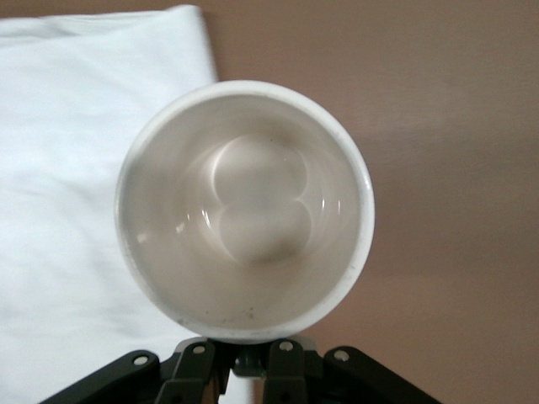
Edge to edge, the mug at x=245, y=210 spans 9.9 cm.
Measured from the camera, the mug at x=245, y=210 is 20.4 cm away.
